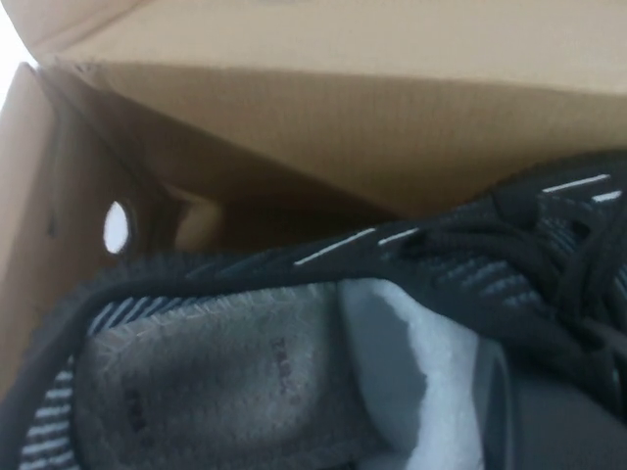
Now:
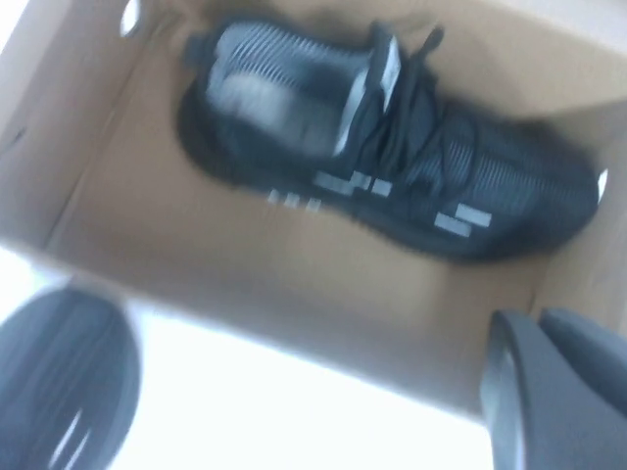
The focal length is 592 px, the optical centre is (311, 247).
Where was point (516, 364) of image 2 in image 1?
on the gripper
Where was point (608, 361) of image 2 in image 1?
on the gripper
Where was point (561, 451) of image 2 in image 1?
on the gripper
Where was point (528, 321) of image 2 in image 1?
on the gripper
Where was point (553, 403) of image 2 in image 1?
on the gripper
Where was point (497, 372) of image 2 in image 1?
on the gripper
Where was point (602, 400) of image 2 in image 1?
on the gripper
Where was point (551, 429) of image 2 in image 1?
on the gripper
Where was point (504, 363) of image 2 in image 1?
on the gripper
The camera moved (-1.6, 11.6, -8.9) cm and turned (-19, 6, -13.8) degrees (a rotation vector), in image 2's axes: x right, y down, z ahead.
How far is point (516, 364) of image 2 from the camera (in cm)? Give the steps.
Match in image 1: it moves with the camera, so can't triangulate
Depth by eye ≈ 9.8 cm
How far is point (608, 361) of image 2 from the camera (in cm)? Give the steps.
Match in image 1: it moves with the camera, so can't triangulate
Depth by eye ≈ 9.5 cm
